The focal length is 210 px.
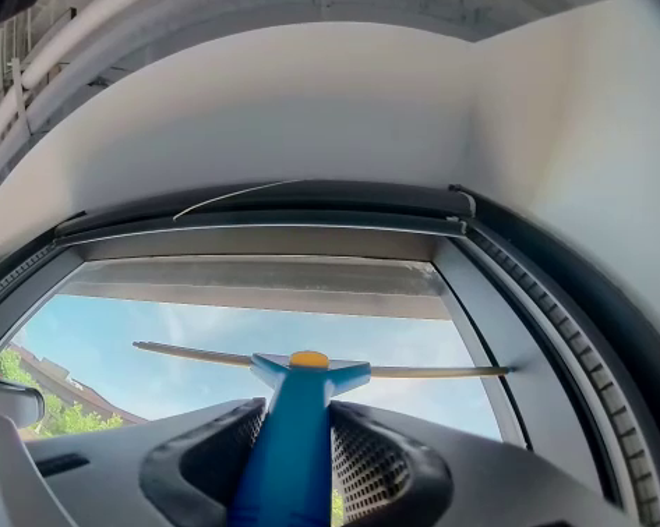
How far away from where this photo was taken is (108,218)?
10.02 inches

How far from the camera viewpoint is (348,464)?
0.237ft

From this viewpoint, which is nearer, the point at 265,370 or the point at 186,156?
the point at 265,370

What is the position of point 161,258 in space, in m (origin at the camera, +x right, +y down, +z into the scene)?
(-0.321, -0.021, 0.329)

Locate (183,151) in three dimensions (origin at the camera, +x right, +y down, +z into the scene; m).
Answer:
(-0.263, -0.223, 0.322)

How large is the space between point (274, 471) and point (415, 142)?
0.429 m

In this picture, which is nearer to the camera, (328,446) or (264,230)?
(328,446)

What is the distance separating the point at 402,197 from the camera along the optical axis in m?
0.273

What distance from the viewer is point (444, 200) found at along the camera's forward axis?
27.6cm

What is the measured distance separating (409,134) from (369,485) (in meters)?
0.421

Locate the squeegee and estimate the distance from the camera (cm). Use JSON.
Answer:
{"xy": [288, 490], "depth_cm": 4.8}

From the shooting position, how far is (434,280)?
32.0cm

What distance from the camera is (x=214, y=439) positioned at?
0.051m

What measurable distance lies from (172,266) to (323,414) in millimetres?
414

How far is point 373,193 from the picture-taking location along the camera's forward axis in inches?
10.83

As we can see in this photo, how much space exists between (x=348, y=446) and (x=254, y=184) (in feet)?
1.301

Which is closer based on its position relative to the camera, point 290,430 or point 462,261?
point 290,430

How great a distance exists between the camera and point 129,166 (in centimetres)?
31.8
